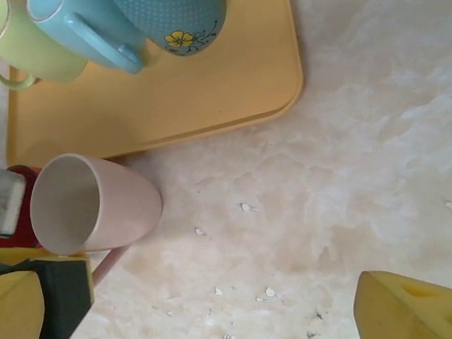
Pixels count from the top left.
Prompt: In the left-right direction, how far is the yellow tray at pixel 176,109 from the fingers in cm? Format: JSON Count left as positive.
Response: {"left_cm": 2.0}

